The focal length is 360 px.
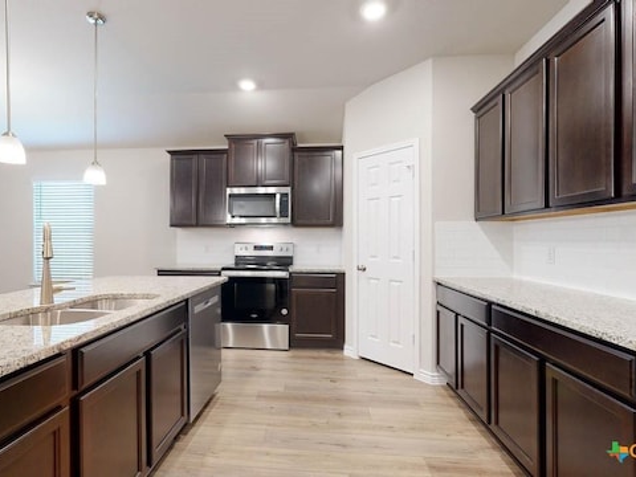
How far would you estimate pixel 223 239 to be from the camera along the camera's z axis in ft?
15.8

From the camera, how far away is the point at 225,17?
8.17 ft

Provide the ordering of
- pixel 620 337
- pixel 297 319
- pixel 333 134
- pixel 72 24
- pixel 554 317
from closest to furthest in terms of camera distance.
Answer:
pixel 620 337
pixel 554 317
pixel 72 24
pixel 297 319
pixel 333 134

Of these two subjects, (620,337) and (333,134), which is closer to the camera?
(620,337)

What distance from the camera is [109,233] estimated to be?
4.94 m

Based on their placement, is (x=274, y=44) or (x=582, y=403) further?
(x=274, y=44)

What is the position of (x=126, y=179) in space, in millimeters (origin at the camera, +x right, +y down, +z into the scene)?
(-2732, -840, 4924)

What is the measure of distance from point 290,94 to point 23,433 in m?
3.58

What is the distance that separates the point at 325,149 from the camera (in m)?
4.30

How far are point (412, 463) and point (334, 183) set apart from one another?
300 centimetres

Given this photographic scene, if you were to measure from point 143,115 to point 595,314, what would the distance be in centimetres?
445

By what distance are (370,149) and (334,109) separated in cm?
81

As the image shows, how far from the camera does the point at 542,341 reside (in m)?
1.69

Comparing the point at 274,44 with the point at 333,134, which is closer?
the point at 274,44

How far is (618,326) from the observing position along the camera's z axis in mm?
1402

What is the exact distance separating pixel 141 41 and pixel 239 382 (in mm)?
2881

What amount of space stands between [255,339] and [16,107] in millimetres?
3733

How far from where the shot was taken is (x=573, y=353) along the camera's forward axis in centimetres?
150

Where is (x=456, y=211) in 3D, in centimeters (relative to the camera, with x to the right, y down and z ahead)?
(116, -23, 318)

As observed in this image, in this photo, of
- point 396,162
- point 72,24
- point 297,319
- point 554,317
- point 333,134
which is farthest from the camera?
point 333,134

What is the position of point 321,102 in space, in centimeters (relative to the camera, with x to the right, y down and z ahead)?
(2, -149, 398)

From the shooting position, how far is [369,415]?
2.57 meters

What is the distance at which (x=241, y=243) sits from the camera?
183 inches
